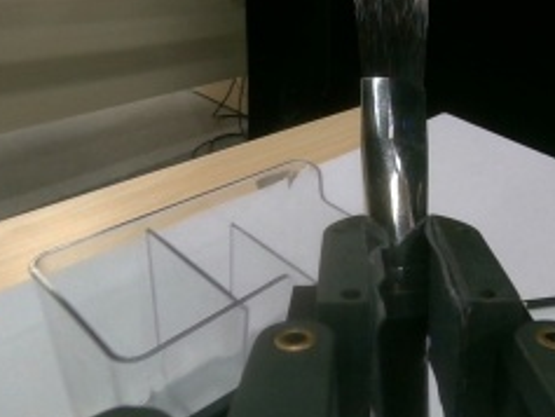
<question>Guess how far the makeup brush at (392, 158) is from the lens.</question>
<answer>8.3cm</answer>
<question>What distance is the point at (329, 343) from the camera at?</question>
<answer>6.5cm</answer>
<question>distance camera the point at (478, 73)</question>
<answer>99.6cm</answer>
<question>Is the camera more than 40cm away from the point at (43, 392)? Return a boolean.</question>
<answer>false</answer>
